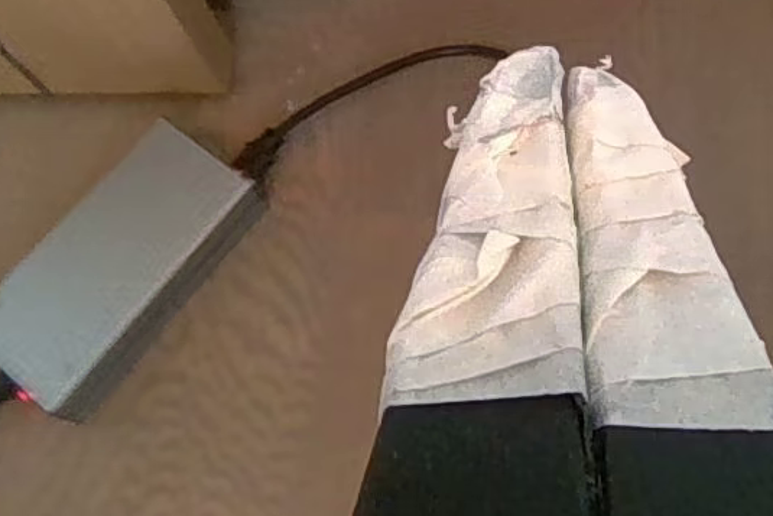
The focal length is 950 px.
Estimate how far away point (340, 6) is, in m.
0.840
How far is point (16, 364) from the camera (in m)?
0.646
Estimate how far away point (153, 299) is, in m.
0.678
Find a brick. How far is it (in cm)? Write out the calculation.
Location: (116, 262)
Endpoints: (13, 383), (216, 157)
Size in the image = √((216 - 13)² + (383 - 157)²) = 304 px
Physical size ≈ 20.7 cm
Distance from the camera = focal length · physical size / size in the image = 950 · 20.7 / 304 = 64.7 cm
